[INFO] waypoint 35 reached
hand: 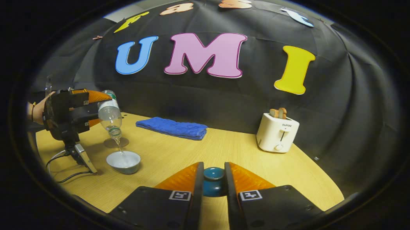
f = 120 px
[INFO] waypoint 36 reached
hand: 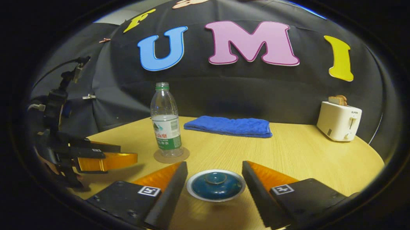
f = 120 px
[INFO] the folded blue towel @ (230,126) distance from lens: 449 millimeters
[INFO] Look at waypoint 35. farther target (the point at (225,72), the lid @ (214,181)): The point at (225,72)
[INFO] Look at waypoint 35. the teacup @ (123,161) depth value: 213 millimeters
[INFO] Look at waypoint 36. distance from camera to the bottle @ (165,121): 233 millimeters
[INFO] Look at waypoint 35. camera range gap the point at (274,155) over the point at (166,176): 141 millimeters
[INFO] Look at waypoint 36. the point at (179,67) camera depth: 521 millimeters
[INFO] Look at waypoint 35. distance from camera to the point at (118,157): 214 millimeters
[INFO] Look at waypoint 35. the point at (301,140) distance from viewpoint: 525 millimeters
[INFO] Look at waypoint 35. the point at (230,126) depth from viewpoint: 600 millimeters
